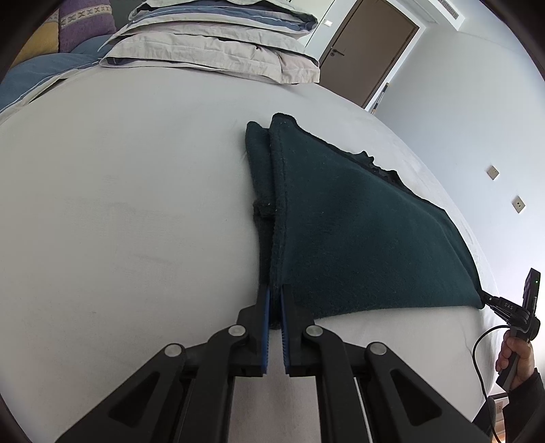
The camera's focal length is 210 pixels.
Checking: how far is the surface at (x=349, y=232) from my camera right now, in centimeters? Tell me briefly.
The estimated depth of the surface at (x=349, y=232) from the camera is 18.0 centimeters.
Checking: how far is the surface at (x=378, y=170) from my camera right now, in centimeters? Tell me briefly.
The estimated depth of the surface at (x=378, y=170) from the camera is 35.3 centimeters.
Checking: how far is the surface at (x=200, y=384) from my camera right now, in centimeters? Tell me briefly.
The estimated depth of the surface at (x=200, y=384) from the camera is 4.8 centimeters.
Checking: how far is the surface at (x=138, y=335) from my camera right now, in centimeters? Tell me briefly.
The estimated depth of the surface at (x=138, y=335) from the camera is 8.2 centimeters.
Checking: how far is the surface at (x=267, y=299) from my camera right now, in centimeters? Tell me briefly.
The estimated depth of the surface at (x=267, y=299) from the camera is 10.6 centimeters.
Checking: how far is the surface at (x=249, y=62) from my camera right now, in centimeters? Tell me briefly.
The estimated depth of the surface at (x=249, y=62) from the camera is 45.3 centimeters.
